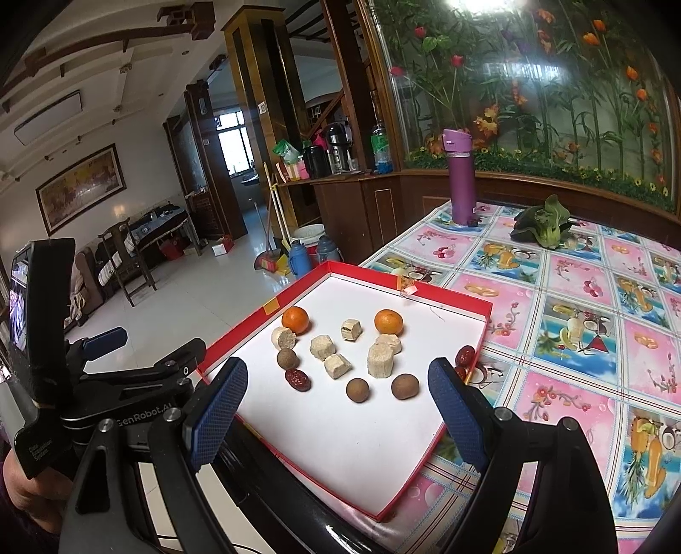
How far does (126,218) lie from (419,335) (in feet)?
16.535

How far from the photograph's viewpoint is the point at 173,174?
12.508 ft

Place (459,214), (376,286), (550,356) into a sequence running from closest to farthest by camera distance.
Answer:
(550,356) → (376,286) → (459,214)

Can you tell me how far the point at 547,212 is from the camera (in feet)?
1.152

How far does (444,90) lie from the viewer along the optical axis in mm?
1009

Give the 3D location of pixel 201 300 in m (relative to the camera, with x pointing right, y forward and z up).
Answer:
(-1.209, 2.109, -0.109)

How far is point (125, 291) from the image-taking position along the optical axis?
2.439 m

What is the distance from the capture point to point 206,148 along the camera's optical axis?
2.833m

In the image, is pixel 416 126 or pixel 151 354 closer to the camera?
pixel 416 126

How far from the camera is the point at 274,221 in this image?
2.237 m

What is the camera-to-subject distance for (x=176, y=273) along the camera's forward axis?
2.921 metres

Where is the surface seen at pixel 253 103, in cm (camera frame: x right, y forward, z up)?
(-71.3, 173.3, 156.3)

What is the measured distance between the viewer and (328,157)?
5.464ft

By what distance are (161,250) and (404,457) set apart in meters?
4.316

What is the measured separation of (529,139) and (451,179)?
92.3 cm

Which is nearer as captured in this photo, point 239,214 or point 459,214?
point 459,214

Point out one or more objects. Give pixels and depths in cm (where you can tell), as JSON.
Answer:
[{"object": "leafy green vegetable", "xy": [543, 222], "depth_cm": 35.2}, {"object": "purple bottle", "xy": [460, 179], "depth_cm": 49.2}, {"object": "fruit-print cloth", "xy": [575, 324]}, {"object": "red-walled tray", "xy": [441, 341], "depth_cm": 27.0}]

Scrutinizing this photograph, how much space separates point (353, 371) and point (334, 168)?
172.7 cm
